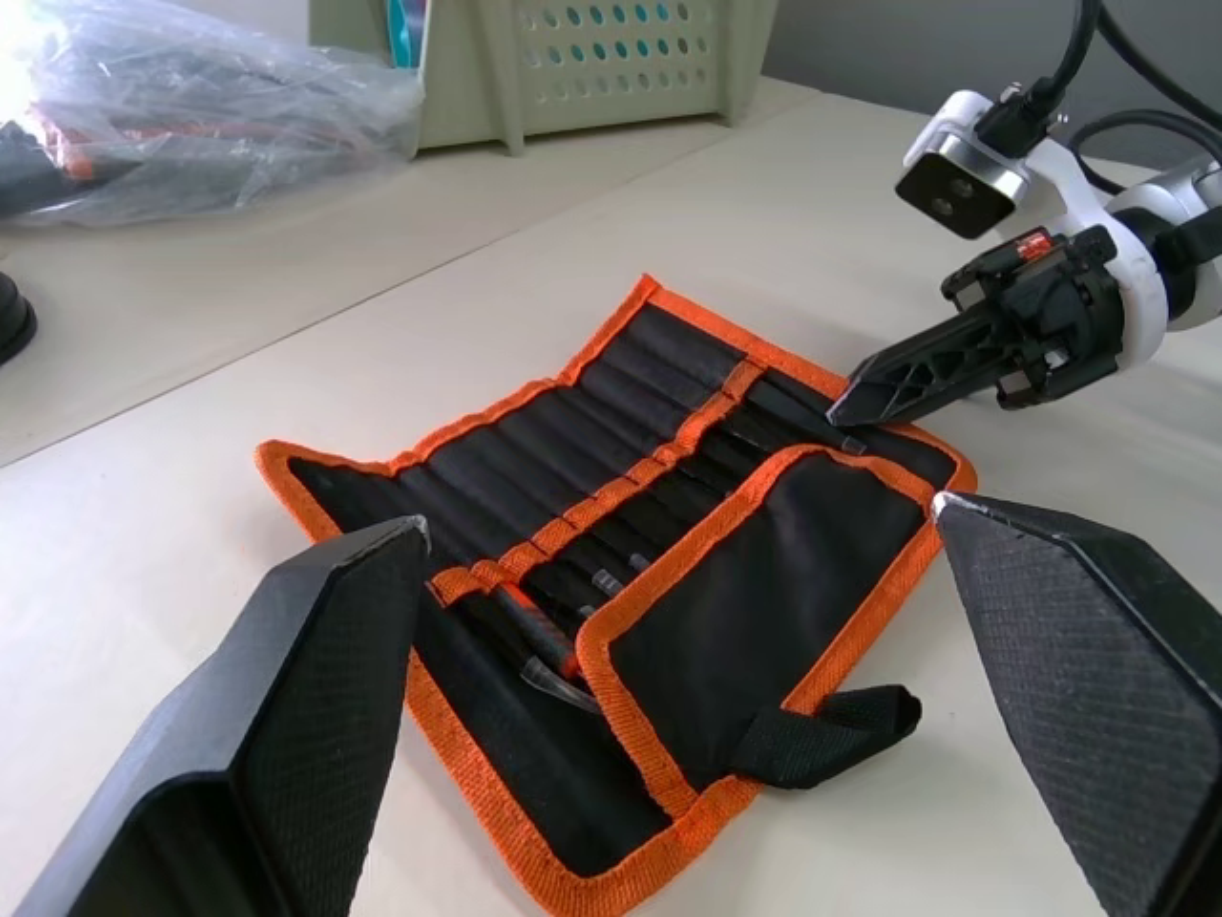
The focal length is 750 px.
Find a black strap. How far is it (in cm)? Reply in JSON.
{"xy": [787, 749], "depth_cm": 19.7}
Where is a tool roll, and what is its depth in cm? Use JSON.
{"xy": [673, 554], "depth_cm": 24.6}
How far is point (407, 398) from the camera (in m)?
0.311
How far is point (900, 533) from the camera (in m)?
0.260
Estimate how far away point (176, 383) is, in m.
0.313
